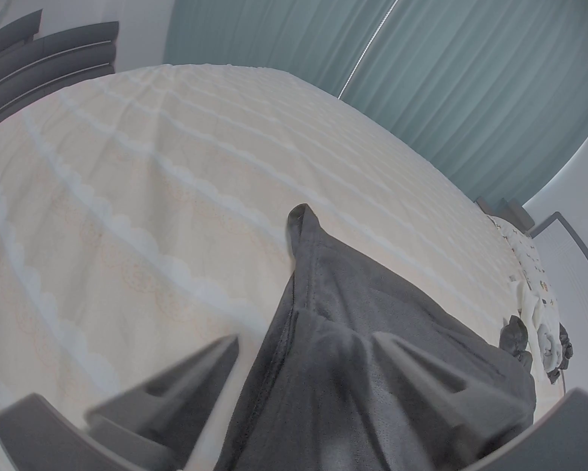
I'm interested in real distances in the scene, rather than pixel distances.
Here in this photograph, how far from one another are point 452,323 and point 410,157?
76.4cm

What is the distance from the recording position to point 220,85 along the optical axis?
0.375m

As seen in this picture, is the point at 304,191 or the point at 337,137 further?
the point at 337,137

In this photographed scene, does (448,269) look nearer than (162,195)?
No

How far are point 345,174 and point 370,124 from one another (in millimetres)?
669

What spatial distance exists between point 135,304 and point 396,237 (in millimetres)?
289

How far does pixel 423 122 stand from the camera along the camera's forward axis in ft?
3.386

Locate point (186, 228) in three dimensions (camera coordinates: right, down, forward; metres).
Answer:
(-0.083, -0.006, 0.141)

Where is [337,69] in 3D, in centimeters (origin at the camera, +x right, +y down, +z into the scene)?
(26.4, -107.1, 101.0)

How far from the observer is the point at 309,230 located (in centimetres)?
16.9

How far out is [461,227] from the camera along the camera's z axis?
17.61 inches

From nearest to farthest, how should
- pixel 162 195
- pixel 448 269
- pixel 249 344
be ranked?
pixel 249 344 < pixel 162 195 < pixel 448 269

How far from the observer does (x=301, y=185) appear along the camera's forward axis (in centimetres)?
23.4

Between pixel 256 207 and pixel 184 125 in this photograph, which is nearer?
pixel 256 207

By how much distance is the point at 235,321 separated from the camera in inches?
4.56

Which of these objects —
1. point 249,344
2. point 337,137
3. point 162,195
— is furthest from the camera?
point 337,137

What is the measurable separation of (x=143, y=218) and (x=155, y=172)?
5.8cm

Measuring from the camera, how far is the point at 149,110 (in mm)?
219

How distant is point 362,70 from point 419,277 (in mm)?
1354

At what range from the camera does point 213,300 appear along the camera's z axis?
4.65 inches

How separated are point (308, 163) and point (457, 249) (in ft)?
1.178

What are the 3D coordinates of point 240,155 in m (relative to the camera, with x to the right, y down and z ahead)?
(-0.065, -0.096, 0.224)

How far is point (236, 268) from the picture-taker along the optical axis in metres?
0.138
